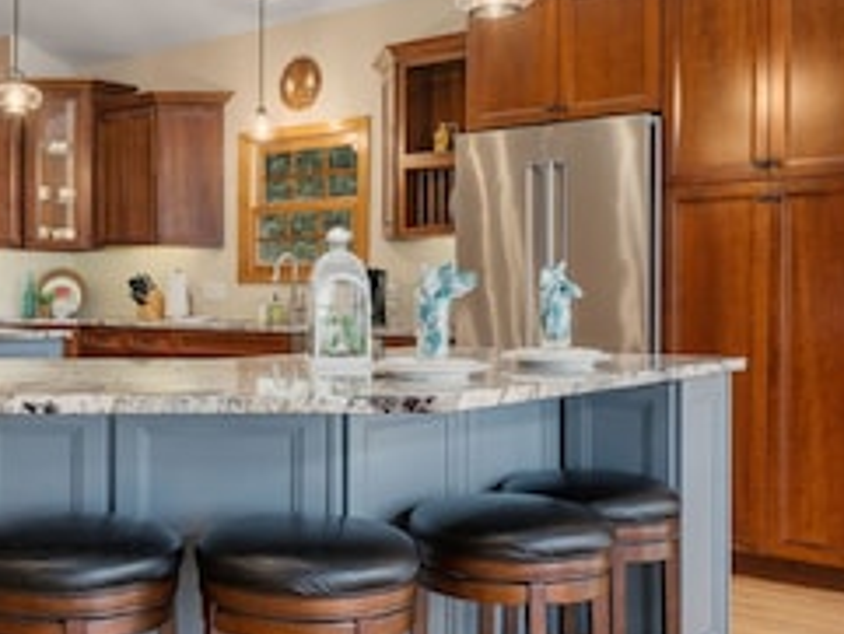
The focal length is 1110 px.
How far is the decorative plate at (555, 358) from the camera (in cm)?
280.3
